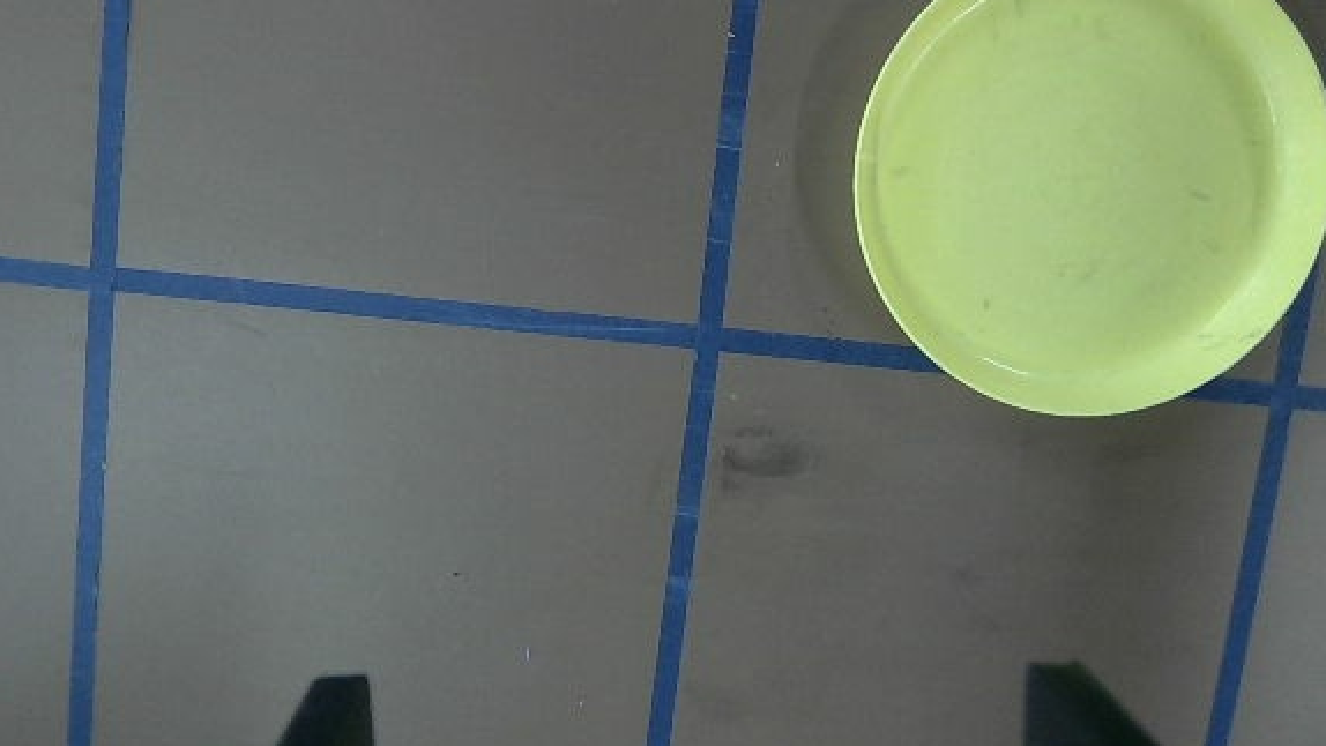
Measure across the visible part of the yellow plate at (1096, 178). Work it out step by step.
Physical size ≈ 18.4 cm
Edge pixels: (929, 6), (1260, 337)
Size in the image = √((1260 - 929)² + (337 - 6)²) = 468 px
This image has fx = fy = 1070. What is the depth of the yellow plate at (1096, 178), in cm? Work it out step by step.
Distance from the camera = focal length × physical size / size in the image = 1070 × 18.4 / 468 = 42.1 cm
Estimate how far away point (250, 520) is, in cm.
44.0
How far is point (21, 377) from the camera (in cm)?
43.2
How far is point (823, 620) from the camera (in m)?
0.45
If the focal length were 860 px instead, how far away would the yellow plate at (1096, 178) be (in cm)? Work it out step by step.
Distance from the camera = focal length × physical size / size in the image = 860 × 18.4 / 468 = 33.8 cm
